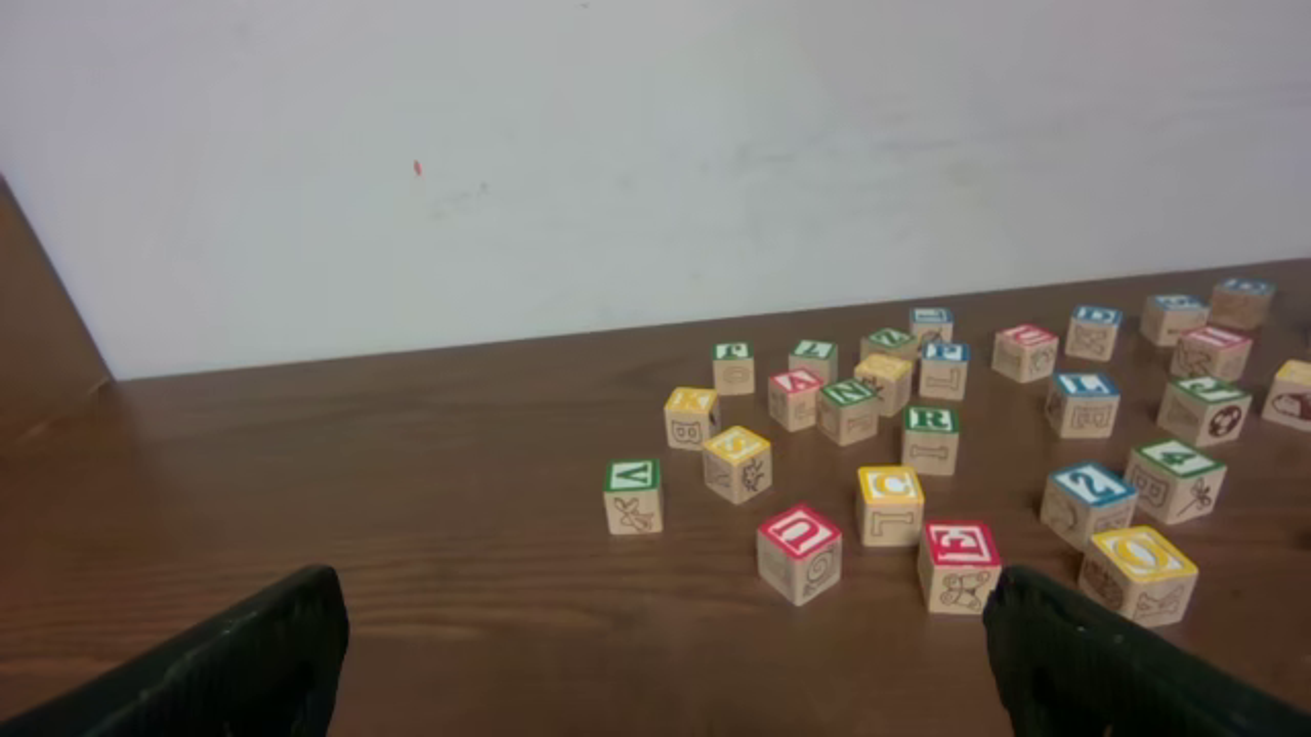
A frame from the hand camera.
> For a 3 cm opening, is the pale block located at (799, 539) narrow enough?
nope
